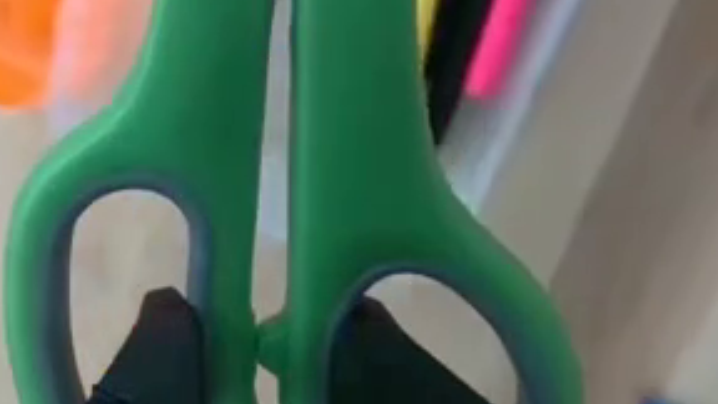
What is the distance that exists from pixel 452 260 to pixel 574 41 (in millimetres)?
161

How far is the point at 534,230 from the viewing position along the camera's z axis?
25.9 centimetres

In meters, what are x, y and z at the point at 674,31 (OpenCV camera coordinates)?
(0.083, -0.046, 0.235)

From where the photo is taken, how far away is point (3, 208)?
11.90 inches

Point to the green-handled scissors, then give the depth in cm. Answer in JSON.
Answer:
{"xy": [357, 158], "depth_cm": 8.9}

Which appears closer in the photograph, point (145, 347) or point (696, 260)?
point (145, 347)

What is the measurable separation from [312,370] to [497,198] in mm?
171

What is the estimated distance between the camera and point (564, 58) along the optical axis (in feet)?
0.796

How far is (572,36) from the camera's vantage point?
0.240 m

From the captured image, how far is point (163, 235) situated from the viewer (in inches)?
11.40

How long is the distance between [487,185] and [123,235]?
132 millimetres

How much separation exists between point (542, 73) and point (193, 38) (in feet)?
0.577

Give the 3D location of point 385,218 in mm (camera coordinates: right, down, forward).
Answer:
(2, 2, 92)

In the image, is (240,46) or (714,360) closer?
(240,46)

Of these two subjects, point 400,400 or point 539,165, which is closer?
point 400,400

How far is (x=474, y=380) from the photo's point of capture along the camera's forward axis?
27.8cm

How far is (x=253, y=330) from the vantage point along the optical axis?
98 millimetres

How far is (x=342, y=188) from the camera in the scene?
90mm
